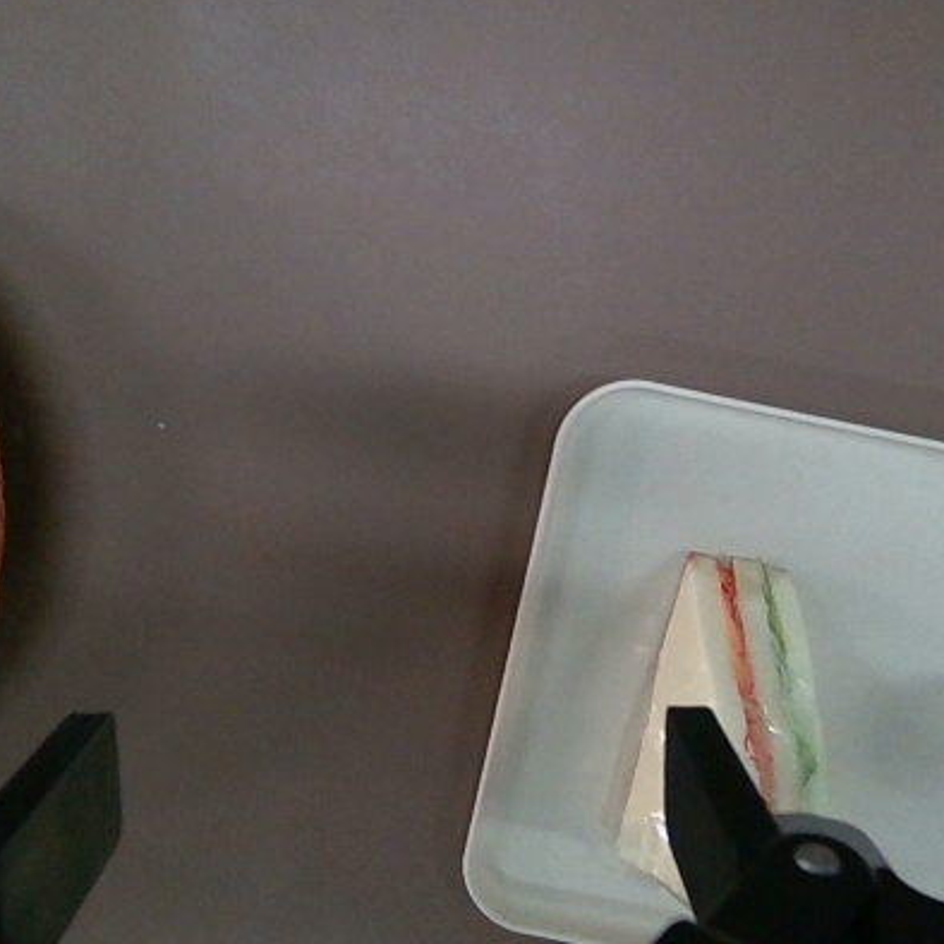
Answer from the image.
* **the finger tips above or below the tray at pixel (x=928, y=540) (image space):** below
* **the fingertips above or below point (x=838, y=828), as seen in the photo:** above
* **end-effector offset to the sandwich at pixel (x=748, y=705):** 5.2 inches right, 4.3 inches down, 7.5 inches forward
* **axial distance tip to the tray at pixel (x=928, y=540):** 9.3 inches
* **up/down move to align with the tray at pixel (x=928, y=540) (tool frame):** 2.3 inches down
